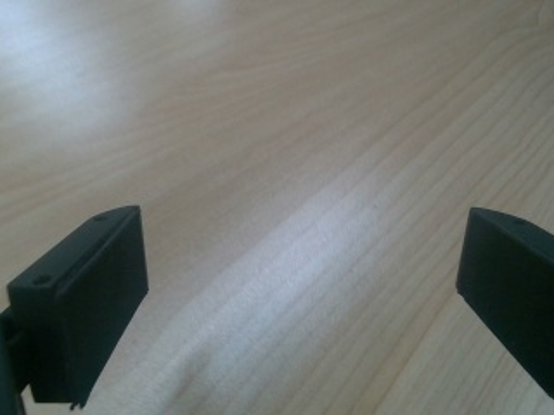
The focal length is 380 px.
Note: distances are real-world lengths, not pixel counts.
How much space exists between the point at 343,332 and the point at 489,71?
8.29 inches

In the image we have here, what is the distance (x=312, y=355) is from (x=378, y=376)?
0.081 feet

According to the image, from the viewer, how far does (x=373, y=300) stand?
153mm

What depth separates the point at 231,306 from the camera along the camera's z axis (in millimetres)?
148

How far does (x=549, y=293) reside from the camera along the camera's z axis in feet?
0.232

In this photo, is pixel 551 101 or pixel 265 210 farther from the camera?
pixel 551 101

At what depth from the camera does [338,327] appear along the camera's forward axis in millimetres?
146

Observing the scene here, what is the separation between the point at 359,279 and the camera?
15.8 cm

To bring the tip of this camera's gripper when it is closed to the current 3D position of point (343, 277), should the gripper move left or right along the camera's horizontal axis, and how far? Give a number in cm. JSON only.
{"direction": "right", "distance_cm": 2.1}

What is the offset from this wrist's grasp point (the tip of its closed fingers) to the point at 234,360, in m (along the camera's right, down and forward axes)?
(-0.022, 0.048, 0.023)

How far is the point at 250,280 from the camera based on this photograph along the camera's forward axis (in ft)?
0.509

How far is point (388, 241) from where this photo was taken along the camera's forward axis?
0.170 m

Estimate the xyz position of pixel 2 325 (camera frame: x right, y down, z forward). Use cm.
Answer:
(-4.6, 2.0, 6.2)

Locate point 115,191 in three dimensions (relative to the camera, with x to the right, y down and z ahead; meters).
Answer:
(-0.077, -0.008, 0.177)

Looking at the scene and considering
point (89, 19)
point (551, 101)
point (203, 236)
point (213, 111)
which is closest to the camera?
point (203, 236)

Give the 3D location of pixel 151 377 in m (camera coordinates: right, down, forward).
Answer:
(-0.045, 0.061, 0.132)

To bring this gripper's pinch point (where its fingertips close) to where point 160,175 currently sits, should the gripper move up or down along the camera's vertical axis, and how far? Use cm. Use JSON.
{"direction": "up", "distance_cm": 2.3}

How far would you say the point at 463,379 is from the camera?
0.138 metres

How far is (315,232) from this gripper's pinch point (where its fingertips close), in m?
0.058

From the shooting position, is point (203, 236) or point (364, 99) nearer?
point (203, 236)

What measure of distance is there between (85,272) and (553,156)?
9.34 inches

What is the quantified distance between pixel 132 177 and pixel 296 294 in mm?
99

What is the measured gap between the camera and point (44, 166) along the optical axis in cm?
18.4

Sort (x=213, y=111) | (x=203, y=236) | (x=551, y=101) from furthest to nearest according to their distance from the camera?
(x=551, y=101) → (x=213, y=111) → (x=203, y=236)

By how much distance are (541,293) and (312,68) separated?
0.666 feet

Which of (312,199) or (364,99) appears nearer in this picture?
(312,199)
